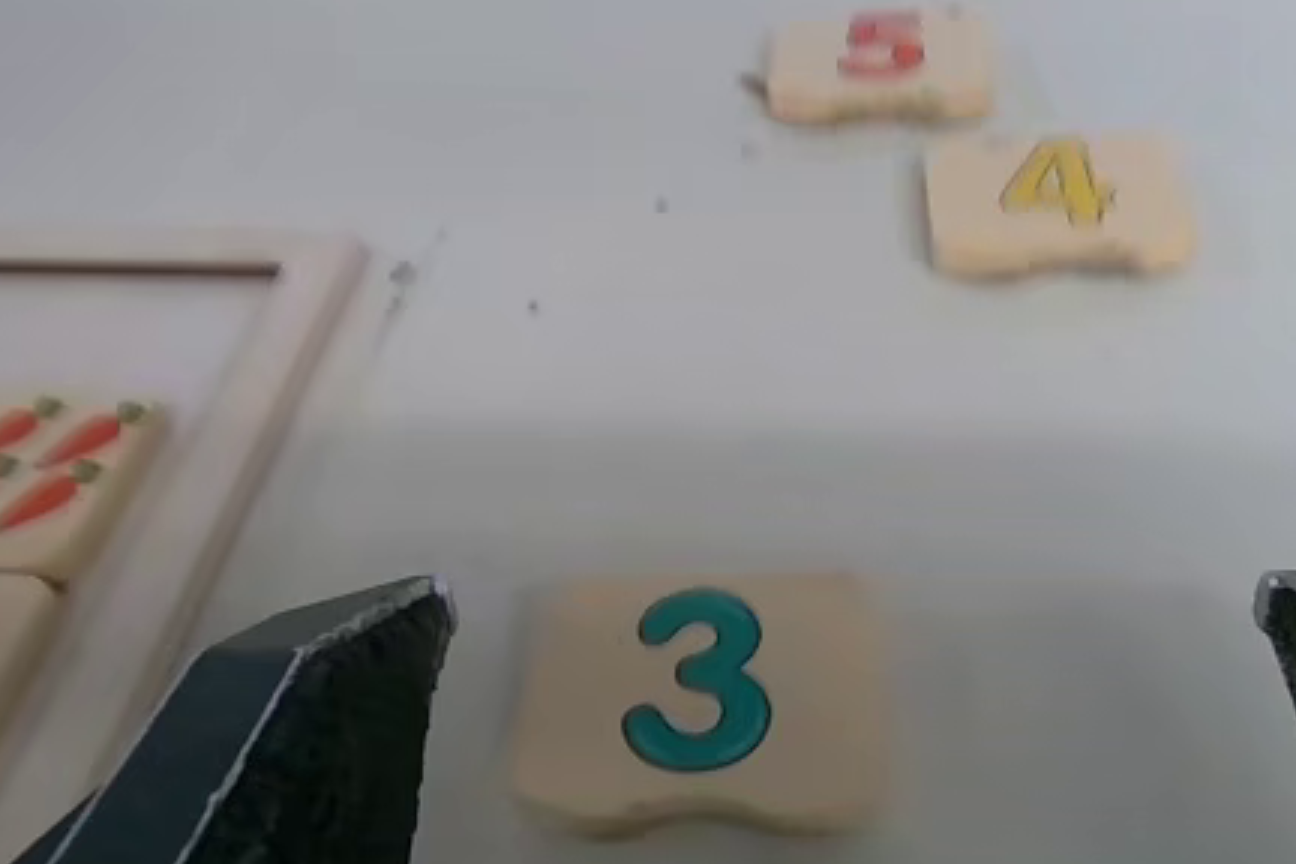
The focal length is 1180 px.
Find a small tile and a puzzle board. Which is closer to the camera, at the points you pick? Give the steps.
Small tile: at (685, 697), depth ≈ 12.0 cm
Puzzle board: at (205, 325), depth ≈ 16.2 cm
Compare the depths: 12.0 < 16.2
Answer: small tile
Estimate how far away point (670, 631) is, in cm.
12.5
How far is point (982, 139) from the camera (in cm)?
17.9
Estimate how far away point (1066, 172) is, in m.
0.171
